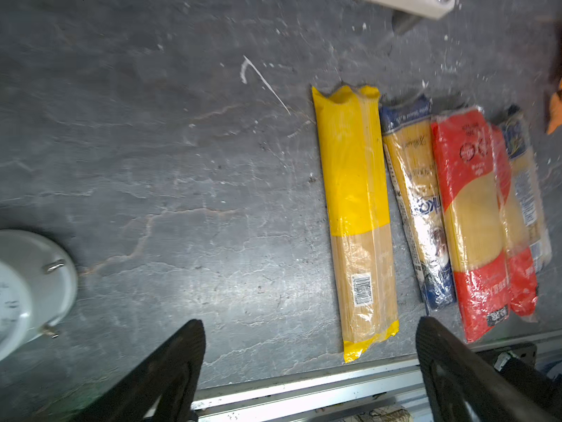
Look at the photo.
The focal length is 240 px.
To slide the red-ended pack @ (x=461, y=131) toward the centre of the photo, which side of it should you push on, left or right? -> right
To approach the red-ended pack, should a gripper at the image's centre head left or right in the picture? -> right
